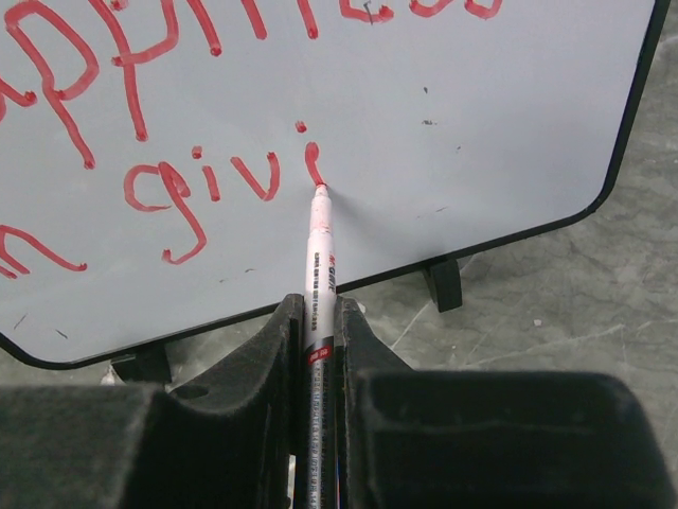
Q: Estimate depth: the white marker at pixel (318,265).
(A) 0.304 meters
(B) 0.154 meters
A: B
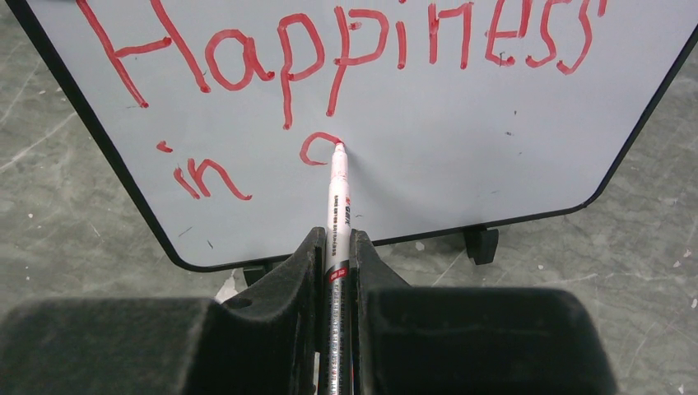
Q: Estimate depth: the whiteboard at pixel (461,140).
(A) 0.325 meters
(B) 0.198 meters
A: B
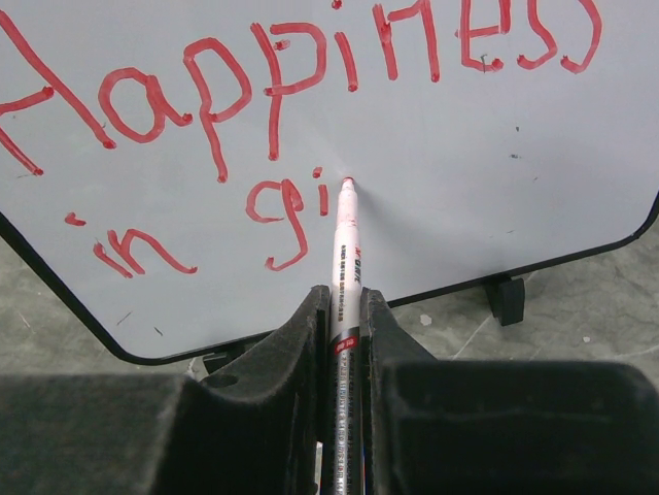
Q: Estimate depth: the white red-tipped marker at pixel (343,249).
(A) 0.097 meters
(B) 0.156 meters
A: B
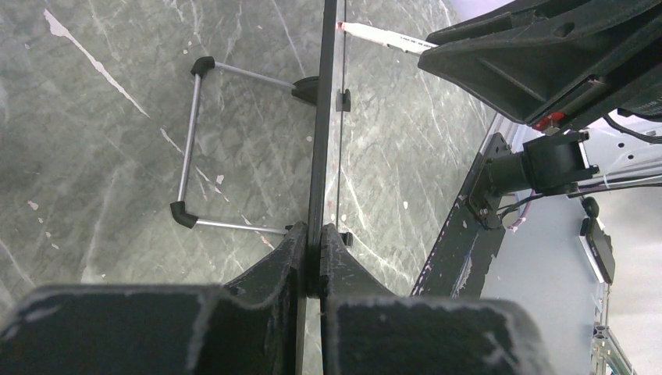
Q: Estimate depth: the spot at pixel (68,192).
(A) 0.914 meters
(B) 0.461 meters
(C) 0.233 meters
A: C
